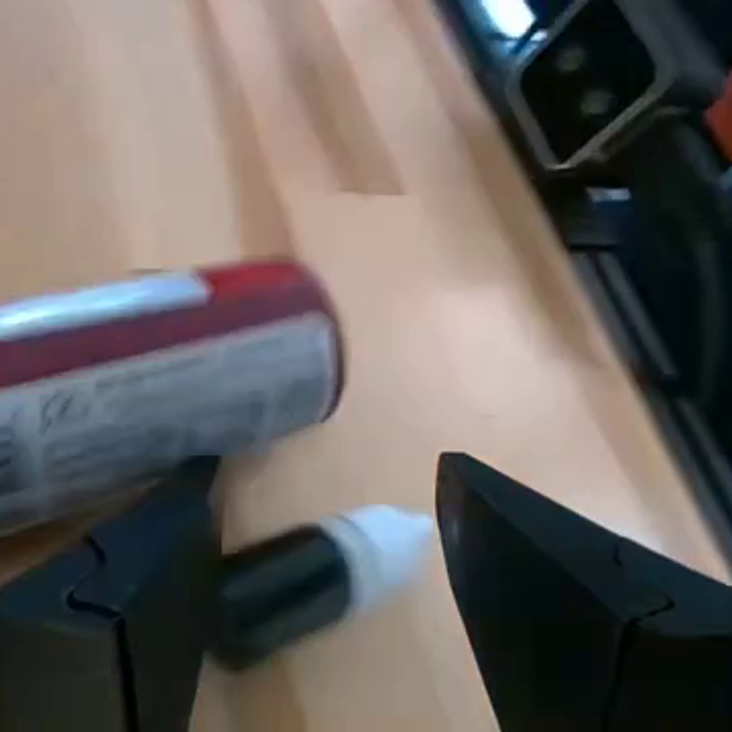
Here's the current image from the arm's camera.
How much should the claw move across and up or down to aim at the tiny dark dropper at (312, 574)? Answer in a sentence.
To aim the arm at the tiny dark dropper at (312, 574), jog it 4 mm to the left and 15 mm down.
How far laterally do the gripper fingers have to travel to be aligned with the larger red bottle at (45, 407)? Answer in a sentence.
Laterally, the larger red bottle at (45, 407) lies away from the gripper tips by 42 mm to the left.
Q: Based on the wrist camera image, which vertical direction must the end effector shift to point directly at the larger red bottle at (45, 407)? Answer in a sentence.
To line up on the larger red bottle at (45, 407), the camera view shows the gripper should go up.
